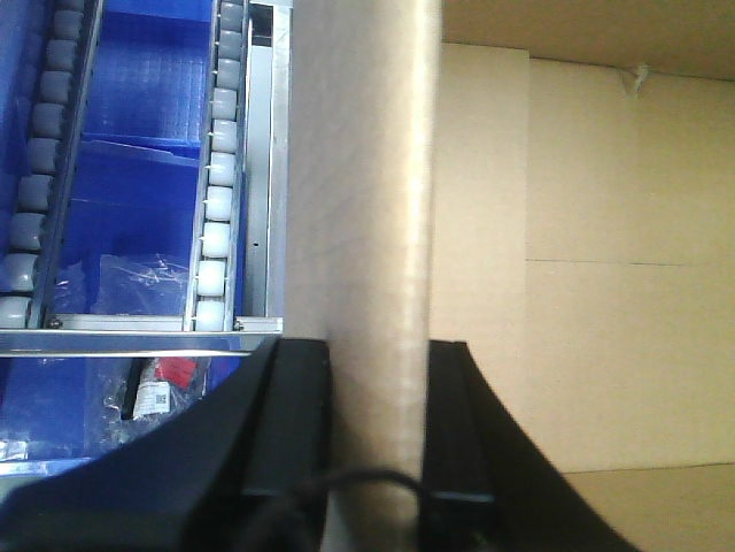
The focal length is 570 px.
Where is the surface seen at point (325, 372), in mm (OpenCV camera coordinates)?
(-5, 22, 101)

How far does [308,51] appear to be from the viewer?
146 millimetres

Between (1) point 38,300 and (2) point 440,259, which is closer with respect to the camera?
(2) point 440,259

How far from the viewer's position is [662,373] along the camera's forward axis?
0.367 metres

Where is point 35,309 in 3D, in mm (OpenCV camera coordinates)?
(-255, 49, 459)

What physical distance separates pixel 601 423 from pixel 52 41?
0.592 metres

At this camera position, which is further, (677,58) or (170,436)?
(677,58)

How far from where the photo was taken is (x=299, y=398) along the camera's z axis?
9.3cm

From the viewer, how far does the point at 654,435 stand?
14.22 inches

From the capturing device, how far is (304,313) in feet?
0.434

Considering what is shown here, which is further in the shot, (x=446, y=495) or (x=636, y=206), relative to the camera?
(x=636, y=206)

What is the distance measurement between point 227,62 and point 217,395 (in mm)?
569

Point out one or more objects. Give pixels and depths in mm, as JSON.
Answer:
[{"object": "box", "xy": [362, 171], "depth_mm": 91}]

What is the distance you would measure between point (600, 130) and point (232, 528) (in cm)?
36.7

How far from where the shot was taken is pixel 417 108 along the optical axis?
82 millimetres

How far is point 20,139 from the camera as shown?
509 mm

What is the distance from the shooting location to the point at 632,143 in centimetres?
37.9

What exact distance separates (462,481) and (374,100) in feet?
0.185
